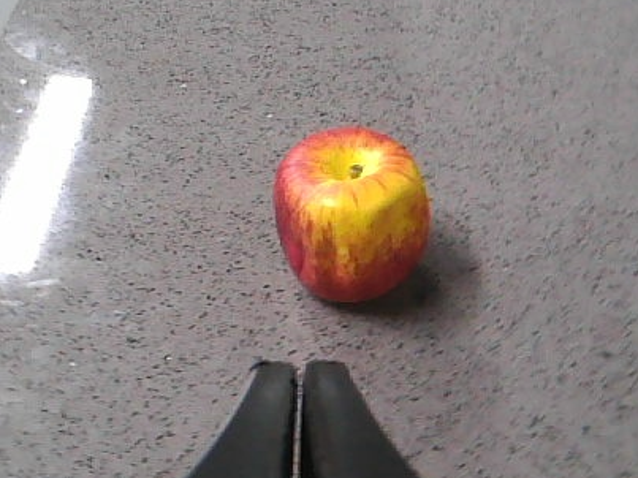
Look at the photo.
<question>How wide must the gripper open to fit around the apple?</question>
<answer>about 6.9 centimeters</answer>
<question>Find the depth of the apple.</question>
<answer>about 33.0 centimeters</answer>
